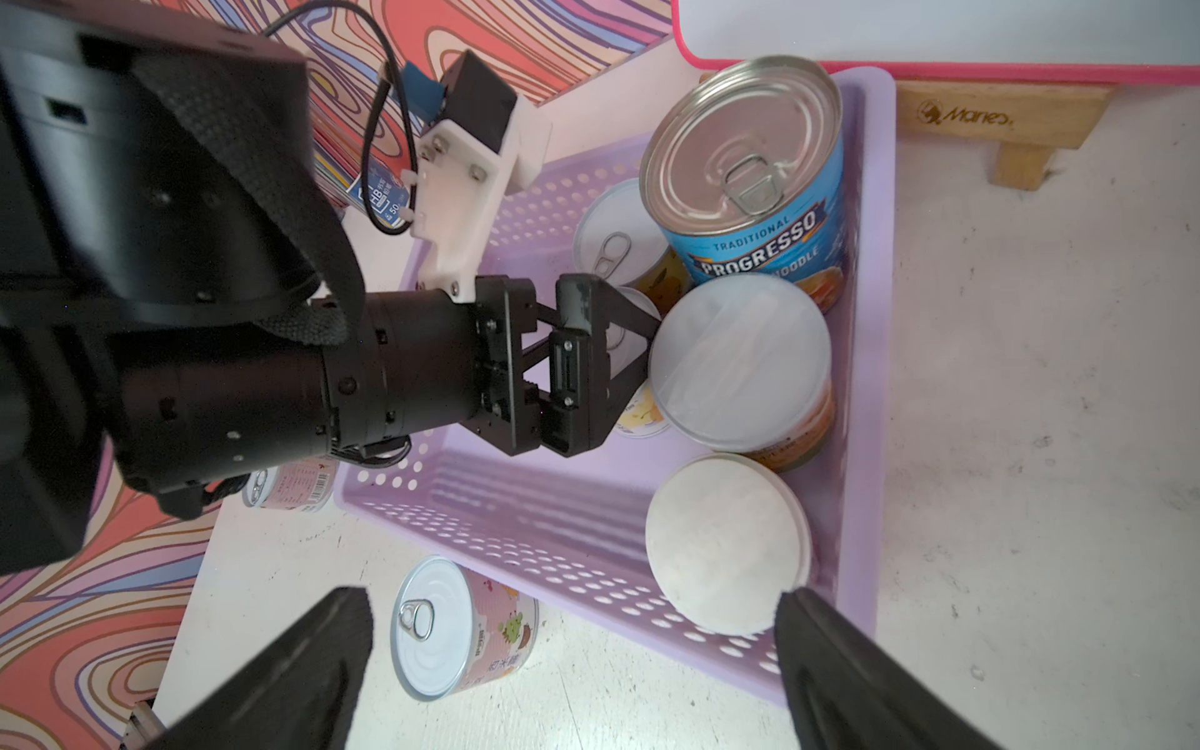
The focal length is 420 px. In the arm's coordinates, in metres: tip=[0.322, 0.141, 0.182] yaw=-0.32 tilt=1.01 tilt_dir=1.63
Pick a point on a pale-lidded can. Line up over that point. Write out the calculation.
Pale-lidded can: at (728, 538)
Where the gripper would land: (705, 602)
Gap right in the picture ≈ 0.013 m
Gap up in the picture ≈ 0.022 m
Picture right, in the arm's axes = (cos(yaw), sin(yaw)) = (cos(-0.32), sin(-0.32)) = (0.949, -0.315)
Picture up, in the arm's axes = (-sin(yaw), cos(yaw)) = (0.315, 0.949)
Move = gap right * picture right + gap up * picture up = 0.013 * (0.949, -0.315) + 0.022 * (0.315, 0.949) = (0.019, 0.017) m
Target = tip + move = (0.322, 0.141) + (0.019, 0.017) = (0.341, 0.158) m
Length of the move = sqrt(0.019^2 + 0.017^2) = 0.025 m
Already lined up (within 0.02 m)? 0.025 >= 0.02, so no
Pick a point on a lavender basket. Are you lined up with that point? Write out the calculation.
Lavender basket: at (519, 519)
Where the gripper would land: (705, 602)
Gap right in the picture ≈ -0.162 m
Gap up in the picture ≈ 0.049 m
Picture right, in the arm's axes = (cos(yaw), sin(yaw)) = (cos(-0.32), sin(-0.32)) = (0.949, -0.315)
Picture up, in the arm's axes = (-sin(yaw), cos(yaw)) = (0.315, 0.949)
Move = gap right * picture right + gap up * picture up = -0.162 * (0.949, -0.315) + 0.049 * (0.315, 0.949) = (-0.138, 0.098) m
Target = tip + move = (0.322, 0.141) + (-0.138, 0.098) = (0.184, 0.239) m
Length of the move = sqrt((-0.138)^2 + 0.098^2) = 0.169 m
Lined up (within 0.02 m)? 0.169 >= 0.02, so no
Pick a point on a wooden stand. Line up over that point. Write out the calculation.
Wooden stand: at (999, 124)
Where the gripper would land: (705, 602)
Gap right in the picture ≈ 0.153 m
Gap up in the picture ≈ 0.183 m
Picture right, in the arm's axes = (cos(yaw), sin(yaw)) = (cos(-0.32), sin(-0.32)) = (0.949, -0.315)
Picture up, in the arm's axes = (-sin(yaw), cos(yaw)) = (0.315, 0.949)
Move = gap right * picture right + gap up * picture up = 0.153 * (0.949, -0.315) + 0.183 * (0.315, 0.949) = (0.203, 0.125) m
Target = tip + move = (0.322, 0.141) + (0.203, 0.125) = (0.525, 0.266) m
Length of the move = sqrt(0.203^2 + 0.125^2) = 0.238 m
Already lined up (within 0.02 m)? 0.238 >= 0.02, so no
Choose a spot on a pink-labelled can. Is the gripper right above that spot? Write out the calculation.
Pink-labelled can: at (454, 630)
Where the gripper would land: (705, 602)
Gap right in the picture ≈ -0.159 m
Gap up in the picture ≈ -0.018 m
Picture right, in the arm's axes = (cos(yaw), sin(yaw)) = (cos(-0.32), sin(-0.32)) = (0.949, -0.315)
Picture up, in the arm's axes = (-sin(yaw), cos(yaw)) = (0.315, 0.949)
Move = gap right * picture right + gap up * picture up = -0.159 * (0.949, -0.315) + (-0.018) * (0.315, 0.949) = (-0.157, 0.033) m
Target = tip + move = (0.322, 0.141) + (-0.157, 0.033) = (0.165, 0.174) m
Length of the move = sqrt((-0.157)^2 + 0.033^2) = 0.160 m
Lined up (within 0.02 m)? 0.160 >= 0.02, so no
